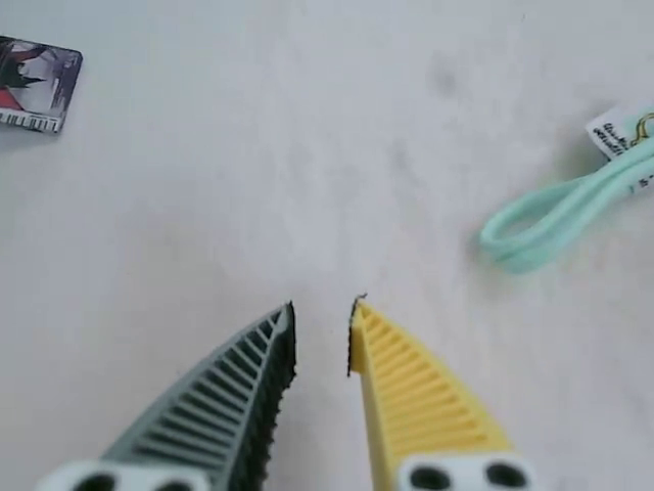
Judge whether the point at (474,328) lies more than 380 mm away from the camera. Return a boolean. False
Estimate the camera's range to the point at (566,263). Use a full sentence. From the lens, the point at (566,263) is about 160 mm away.
What's the camera depth reading for the point at (223,419)? Use a full sentence. The range from the camera to the point at (223,419) is 90 mm.
Depth reading at the point at (531,256)? Use a full sentence. The point at (531,256) sits 148 mm from the camera.
Give me the depth of the point at (331,170). Use a full sentence. The point at (331,170) has a depth from the camera of 197 mm.
depth of the point at (451,26)
Use a full sentence. The estimated depth of the point at (451,26) from the camera is 207 mm.
